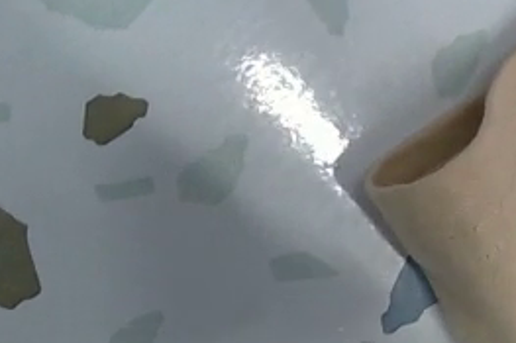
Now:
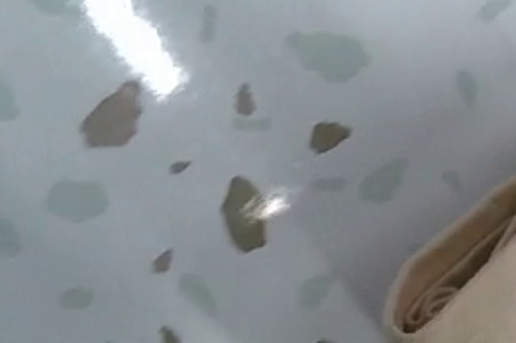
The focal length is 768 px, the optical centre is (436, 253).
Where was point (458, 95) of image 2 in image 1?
[317, 21]
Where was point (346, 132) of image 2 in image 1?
[141, 105]
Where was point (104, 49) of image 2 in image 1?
out of view
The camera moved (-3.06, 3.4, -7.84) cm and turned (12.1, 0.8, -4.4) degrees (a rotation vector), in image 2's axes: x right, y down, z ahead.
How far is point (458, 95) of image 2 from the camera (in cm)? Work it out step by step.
Match in image 1: (317, 21)
Lens distortion: small
Without the rotation = (317, 21) rotated by (-12.1, -0.8, 4.4) degrees = (322, 181)
Disparity in x = 322 - 458 = -136 px
Pixels from centre = 322 - 436 = -114 px
Depth = (focal length × move right - pixels from centre × move ahead) / disparity = (768 × (-3.06) - (-114) × (-7.84)) / (-136) = (-2350.08 - 893.76) / (-136) = -3243.84 / (-136) = 23.9 cm
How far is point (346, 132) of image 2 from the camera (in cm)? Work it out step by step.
Match in image 1: (141, 105)
Lens distortion: small
Without the rotation = (141, 105) rotated by (-12.1, -0.8, 4.4) degrees = (141, 246)
Disparity in x = 141 - 346 = -205 px
Pixels from centre = 141 - 436 = -295 px
Depth = (focal length × move right - pixels from centre × move ahead) / disparity = (768 × (-3.06) - (-295) × (-7.84)) / (-205) = (-2350.08 - 2312.8) / (-205) = -4662.88 / (-205) = 22.7 cm
